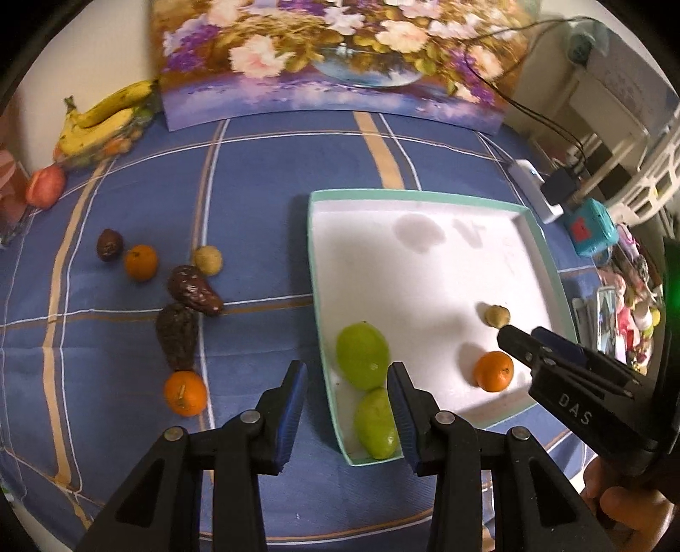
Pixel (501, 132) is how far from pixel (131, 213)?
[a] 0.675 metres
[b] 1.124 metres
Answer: [a]
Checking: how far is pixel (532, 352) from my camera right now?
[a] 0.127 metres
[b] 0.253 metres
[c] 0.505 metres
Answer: [a]
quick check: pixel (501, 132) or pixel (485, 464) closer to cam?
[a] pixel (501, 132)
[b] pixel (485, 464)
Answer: [b]
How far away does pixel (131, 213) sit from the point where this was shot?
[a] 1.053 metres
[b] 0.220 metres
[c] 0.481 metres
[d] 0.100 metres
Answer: [b]
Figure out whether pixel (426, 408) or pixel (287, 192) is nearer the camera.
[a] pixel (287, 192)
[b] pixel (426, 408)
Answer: [b]
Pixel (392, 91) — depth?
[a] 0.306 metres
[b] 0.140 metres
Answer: [a]
